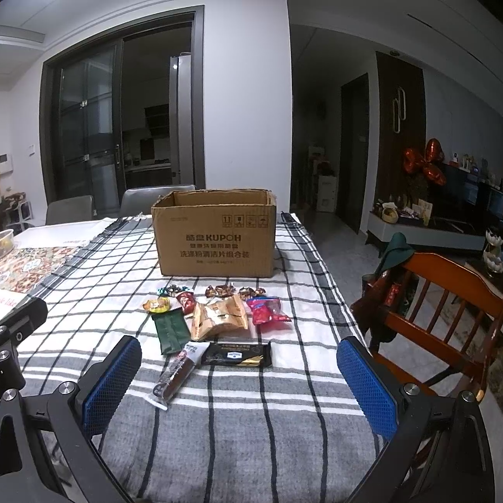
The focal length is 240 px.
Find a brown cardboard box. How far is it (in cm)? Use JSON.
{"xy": [208, 233], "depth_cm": 43.7}
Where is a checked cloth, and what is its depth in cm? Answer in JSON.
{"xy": [281, 432], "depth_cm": 20.5}
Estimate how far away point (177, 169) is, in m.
1.79
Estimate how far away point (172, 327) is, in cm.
34.0
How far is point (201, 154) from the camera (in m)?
1.50
